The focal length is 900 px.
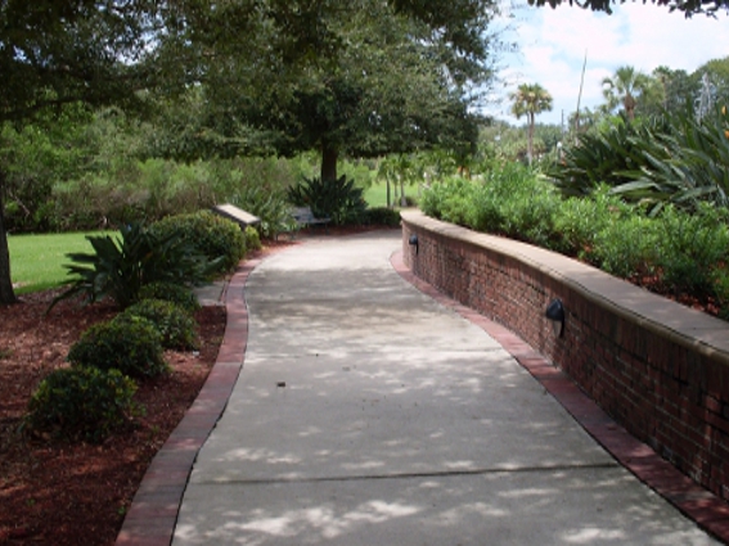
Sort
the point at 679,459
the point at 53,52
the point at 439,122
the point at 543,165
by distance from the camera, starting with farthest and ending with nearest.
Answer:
the point at 439,122, the point at 543,165, the point at 53,52, the point at 679,459

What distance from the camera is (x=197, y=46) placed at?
10.5 meters

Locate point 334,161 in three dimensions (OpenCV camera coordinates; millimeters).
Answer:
(-800, -3029, 24338)

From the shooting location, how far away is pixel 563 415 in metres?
5.79

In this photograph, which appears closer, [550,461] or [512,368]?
[550,461]

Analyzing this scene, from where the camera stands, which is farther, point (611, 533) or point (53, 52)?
point (53, 52)

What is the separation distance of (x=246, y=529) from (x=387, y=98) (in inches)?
684

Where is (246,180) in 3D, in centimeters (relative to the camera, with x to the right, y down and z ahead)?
(-364, -285, 2772)

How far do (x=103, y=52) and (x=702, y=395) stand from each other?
8097 millimetres

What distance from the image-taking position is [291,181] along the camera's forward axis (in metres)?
30.0

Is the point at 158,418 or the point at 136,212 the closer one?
the point at 158,418

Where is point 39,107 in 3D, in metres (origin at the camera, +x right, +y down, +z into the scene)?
(-3.77, -1.93, 10.51)

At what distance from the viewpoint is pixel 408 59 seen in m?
19.8

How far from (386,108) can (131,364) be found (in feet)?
49.7

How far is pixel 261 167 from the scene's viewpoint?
28.6 m

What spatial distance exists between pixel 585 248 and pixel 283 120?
14566 millimetres

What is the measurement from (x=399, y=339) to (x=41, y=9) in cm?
414

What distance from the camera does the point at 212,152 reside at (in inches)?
870

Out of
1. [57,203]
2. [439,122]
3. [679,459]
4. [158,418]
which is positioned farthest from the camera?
[57,203]

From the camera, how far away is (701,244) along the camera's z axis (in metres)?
6.39

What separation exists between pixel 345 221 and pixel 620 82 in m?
58.2

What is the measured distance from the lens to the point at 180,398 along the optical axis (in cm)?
644

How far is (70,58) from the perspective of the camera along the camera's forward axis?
9.92 meters
